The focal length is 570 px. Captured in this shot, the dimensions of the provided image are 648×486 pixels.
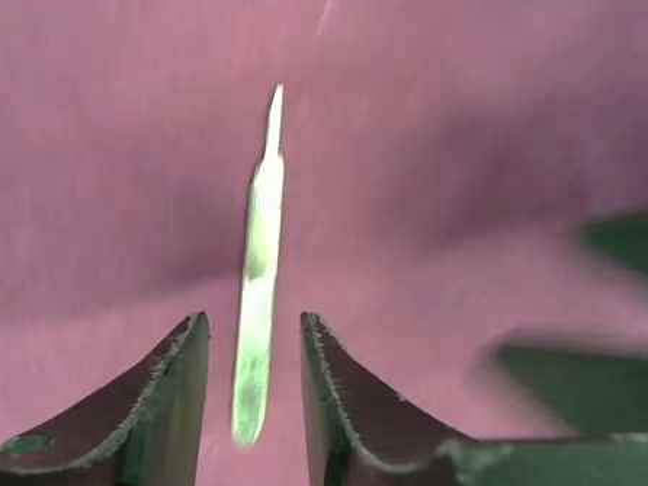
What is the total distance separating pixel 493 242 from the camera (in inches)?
7.48

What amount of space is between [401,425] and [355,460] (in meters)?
0.020

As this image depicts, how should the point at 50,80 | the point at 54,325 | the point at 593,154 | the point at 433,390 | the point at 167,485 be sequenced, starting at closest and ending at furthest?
the point at 167,485
the point at 50,80
the point at 54,325
the point at 593,154
the point at 433,390

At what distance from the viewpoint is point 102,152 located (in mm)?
143

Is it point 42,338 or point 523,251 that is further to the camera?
point 523,251

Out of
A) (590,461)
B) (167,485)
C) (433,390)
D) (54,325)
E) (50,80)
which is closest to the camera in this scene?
(590,461)

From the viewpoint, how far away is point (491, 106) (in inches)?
6.64

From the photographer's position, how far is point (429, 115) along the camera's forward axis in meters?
0.165

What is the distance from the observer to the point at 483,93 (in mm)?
166

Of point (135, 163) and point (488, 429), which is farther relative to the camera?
point (488, 429)

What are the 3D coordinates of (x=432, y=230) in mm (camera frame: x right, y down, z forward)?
(34, -4, 182)

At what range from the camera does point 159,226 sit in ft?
0.513

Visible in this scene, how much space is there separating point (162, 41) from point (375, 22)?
56 millimetres

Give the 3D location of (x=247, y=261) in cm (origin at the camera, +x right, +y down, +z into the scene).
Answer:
(-2.3, 0.5, 16.9)

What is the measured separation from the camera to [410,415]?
0.084 m

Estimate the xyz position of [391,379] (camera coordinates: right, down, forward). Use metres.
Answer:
(0.024, 0.048, 0.204)

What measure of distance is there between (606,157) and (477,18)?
68 mm

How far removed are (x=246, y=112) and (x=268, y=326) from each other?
0.225 ft

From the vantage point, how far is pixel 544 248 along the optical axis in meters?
0.197

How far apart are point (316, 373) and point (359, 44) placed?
0.090m

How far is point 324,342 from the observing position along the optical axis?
120mm

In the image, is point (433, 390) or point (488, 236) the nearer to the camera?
point (488, 236)

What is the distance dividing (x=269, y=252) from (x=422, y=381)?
8.0cm
